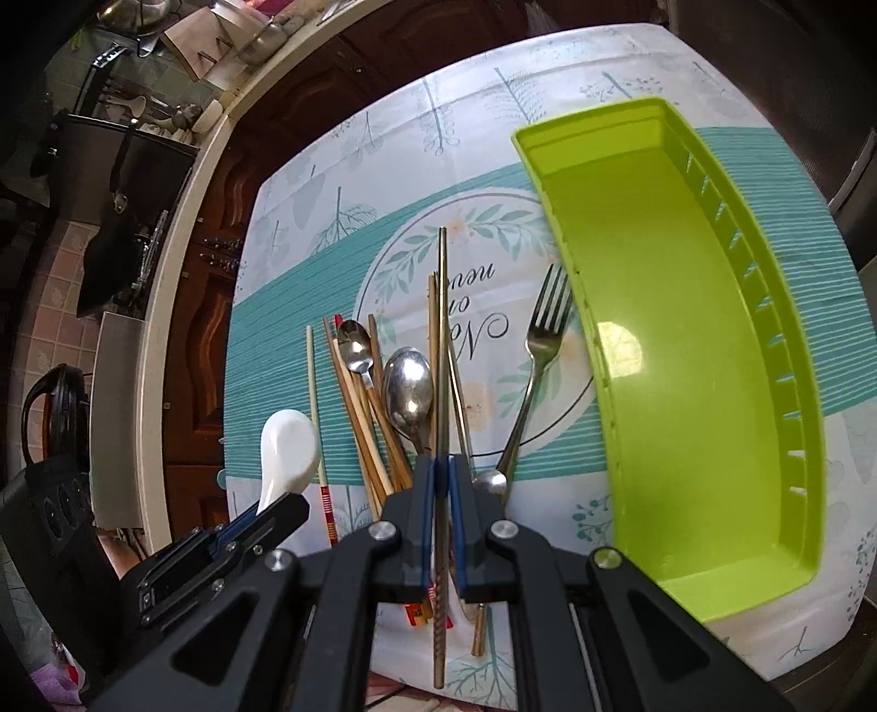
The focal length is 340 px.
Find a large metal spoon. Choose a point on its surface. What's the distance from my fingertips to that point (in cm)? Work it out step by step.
Where the fingertips would meet: pixel (442, 469), depth: about 12.9 cm
Large metal spoon: pixel (408, 389), depth: about 22.5 cm
Forward = object depth - fingertip depth = 22.5 - 12.9 = 9.6 cm
Right of the fingertips: about -2.2 cm
Down from the fingertips: about -2.9 cm
Straight-line distance = sqrt(forward^2 + right^2 + down^2) = sqrt(9.6^2 + (-2.2)^2 + (-2.9)^2) = 10.3 cm
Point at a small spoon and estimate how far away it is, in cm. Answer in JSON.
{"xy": [354, 345], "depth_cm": 25.3}
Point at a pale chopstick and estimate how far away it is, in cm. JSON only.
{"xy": [312, 383], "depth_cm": 28.7}
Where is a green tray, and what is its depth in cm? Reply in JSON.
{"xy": [685, 383], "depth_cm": 14.9}
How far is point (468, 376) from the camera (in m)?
0.217
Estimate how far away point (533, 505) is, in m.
0.184
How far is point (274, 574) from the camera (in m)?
0.059
